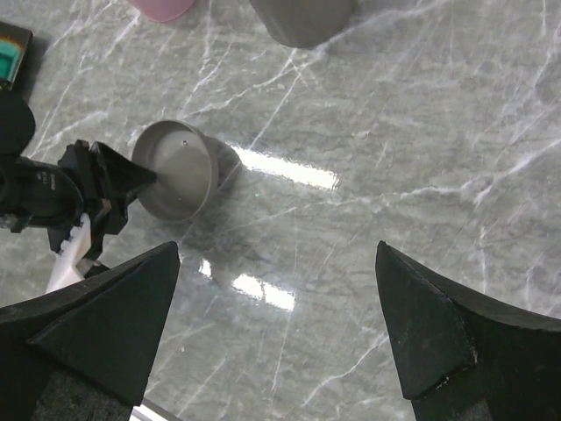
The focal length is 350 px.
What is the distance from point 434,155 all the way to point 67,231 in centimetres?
33.5

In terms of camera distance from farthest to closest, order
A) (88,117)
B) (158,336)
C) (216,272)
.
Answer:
(88,117) → (216,272) → (158,336)

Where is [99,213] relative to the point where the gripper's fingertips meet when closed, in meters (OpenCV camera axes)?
(-0.154, -0.014, 0.141)

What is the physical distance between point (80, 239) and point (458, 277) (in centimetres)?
32.7

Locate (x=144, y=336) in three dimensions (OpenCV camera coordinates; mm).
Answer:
(-48, 43, 115)

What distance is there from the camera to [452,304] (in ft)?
0.268

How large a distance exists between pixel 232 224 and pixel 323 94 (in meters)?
0.170

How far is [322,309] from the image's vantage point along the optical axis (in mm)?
342

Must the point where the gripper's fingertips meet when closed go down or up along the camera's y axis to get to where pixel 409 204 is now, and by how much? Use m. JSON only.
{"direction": "up", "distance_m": 0.022}

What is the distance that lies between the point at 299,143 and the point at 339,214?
0.087m

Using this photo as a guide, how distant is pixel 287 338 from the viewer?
351 millimetres

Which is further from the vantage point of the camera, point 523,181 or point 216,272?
point 216,272

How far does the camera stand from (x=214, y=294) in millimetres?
382

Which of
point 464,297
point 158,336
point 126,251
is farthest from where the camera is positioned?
point 126,251

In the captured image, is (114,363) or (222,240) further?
(222,240)

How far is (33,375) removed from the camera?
0.218 feet

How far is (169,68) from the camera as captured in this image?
16.84 inches

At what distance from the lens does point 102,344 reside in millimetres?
90

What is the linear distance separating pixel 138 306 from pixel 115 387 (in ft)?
0.077

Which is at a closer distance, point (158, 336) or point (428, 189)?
point (158, 336)

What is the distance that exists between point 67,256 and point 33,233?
0.264 m

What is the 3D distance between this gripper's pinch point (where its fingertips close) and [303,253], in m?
0.206

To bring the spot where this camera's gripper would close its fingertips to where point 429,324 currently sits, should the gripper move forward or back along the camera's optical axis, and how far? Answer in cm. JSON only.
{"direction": "back", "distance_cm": 5.8}

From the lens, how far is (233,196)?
15.11 inches

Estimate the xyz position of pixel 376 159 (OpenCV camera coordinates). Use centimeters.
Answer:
(8.7, -4.8, 33.7)

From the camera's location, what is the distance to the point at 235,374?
0.366 metres

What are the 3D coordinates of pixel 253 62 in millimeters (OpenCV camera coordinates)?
(-38, -166, 390)
